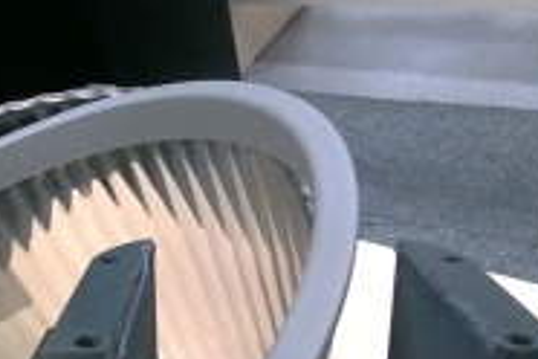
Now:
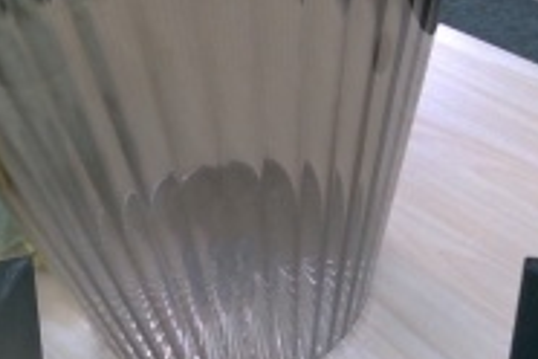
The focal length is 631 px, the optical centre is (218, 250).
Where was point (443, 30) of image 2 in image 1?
[358, 245]
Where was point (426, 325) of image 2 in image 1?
out of view
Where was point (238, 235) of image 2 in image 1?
out of view
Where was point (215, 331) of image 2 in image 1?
out of view
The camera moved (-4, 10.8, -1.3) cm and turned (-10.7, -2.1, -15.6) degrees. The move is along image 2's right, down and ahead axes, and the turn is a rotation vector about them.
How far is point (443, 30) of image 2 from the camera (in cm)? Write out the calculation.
Match in image 1: (358, 245)
Lens distortion: small
Without the rotation = (358, 245) rotated by (10.7, 2.1, 15.6) degrees = (397, 169)
Disparity in y = 169 - 30 = 139 px
Pixels from centre = 169 - 250 = -81 px
Depth = (focal length * move down - pixels from centre * move ahead) / disparity = (631 * 10.8 - (-81) * (-1.3)) / 139 = (6814.8 - 105.3) / 139 = 6709.5 / 139 = 48.3 cm
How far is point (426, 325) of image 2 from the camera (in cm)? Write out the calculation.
Match in image 1: out of view, so can't triangulate
Depth by eye: about 33.6 cm
